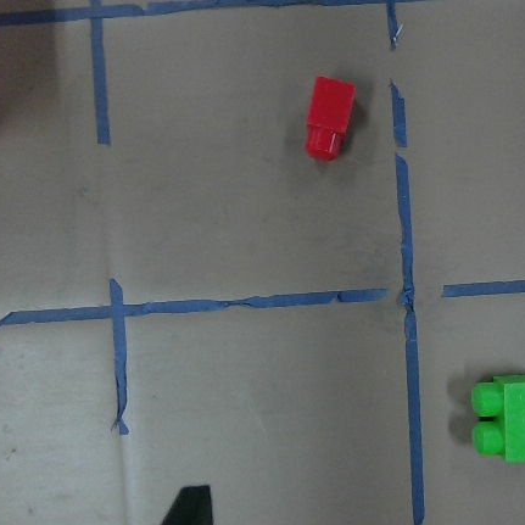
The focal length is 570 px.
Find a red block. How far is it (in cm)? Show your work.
Pixel: (329, 118)
Opposite edges: (319, 160), (337, 79)
Apparent size = √((337 − 319)² + (160 − 79)²) = 83 px
True size ≈ 6.1 cm
Depth = focal length × true size / apparent size = 570 × 6.1 / 83 = 41.9 cm
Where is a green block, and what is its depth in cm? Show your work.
Pixel: (514, 418)
Opposite edges: (512, 375), (512, 462)
Apparent size = 462 − 375 = 87 px
True size ≈ 6.7 cm
Depth = focal length × true size / apparent size = 570 × 6.7 / 87 = 43.9 cm
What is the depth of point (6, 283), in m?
0.460
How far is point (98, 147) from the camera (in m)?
0.456
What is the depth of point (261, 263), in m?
0.463
